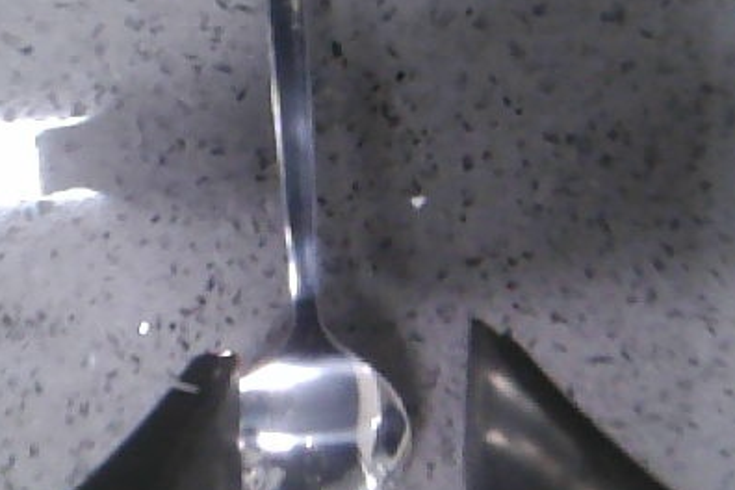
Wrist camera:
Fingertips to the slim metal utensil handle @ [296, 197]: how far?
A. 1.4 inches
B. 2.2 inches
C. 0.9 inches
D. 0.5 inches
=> B
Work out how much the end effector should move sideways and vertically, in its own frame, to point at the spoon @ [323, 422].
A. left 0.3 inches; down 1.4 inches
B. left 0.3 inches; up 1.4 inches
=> A
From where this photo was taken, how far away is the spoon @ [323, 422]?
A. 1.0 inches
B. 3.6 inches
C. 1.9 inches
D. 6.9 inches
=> D
